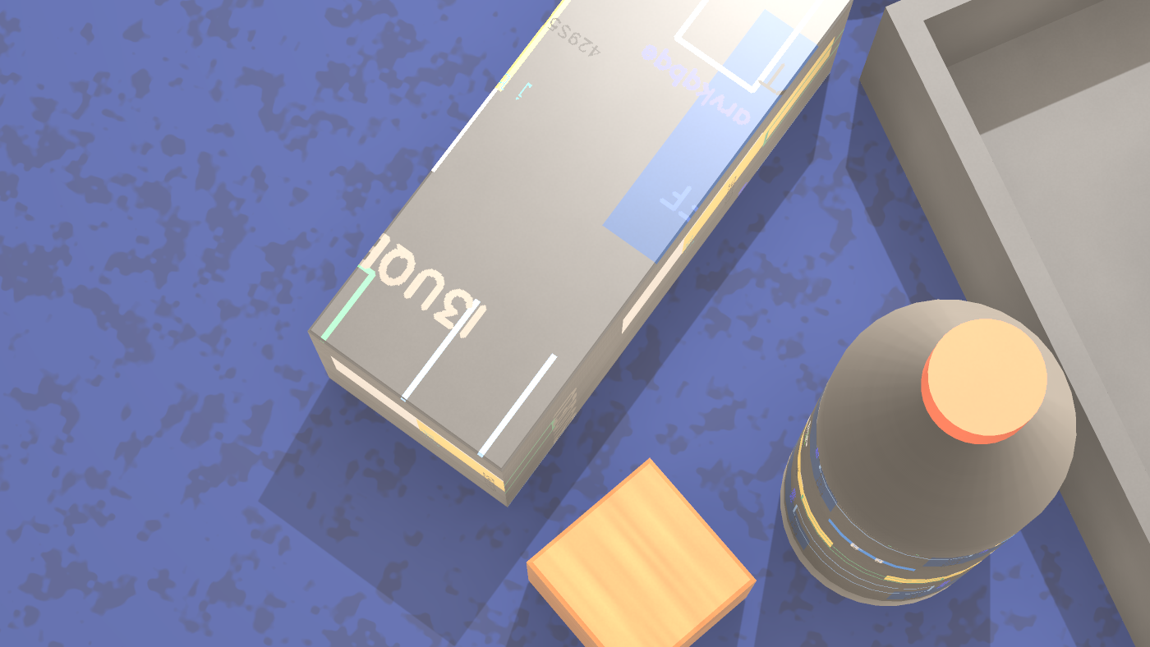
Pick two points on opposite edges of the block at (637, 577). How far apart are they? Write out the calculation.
True span ≈ 5.4 cm
Edges: (574, 632), (704, 521)
Span in pixels = √((704 - 574)² + (632 - 521)²) = 171 px
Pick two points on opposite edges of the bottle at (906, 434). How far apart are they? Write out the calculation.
True span ≈ 6.7 cm
Edges: (841, 356), (999, 545)
Span in pixels = √((999 - 841)² + (545 - 356)²) = 246 px
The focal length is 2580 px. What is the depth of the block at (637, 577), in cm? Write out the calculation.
Distance = focal length · true span / span in pixels = 2580 · 5.4 / 171 = 81.5 cm
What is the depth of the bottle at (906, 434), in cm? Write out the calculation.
Distance = focal length · true span / span in pixels = 2580 · 6.7 / 246 = 70.3 cm
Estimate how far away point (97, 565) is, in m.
0.851
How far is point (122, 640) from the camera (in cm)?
84.6
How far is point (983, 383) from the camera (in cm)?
64.8
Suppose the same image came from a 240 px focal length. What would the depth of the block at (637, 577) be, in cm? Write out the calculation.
Distance = focal length · true span / span in pixels = 240 · 5.4 / 171 = 7.6 cm
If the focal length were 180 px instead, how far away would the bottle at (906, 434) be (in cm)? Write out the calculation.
Distance = focal length · true span / span in pixels = 180 · 6.7 / 246 = 4.9 cm
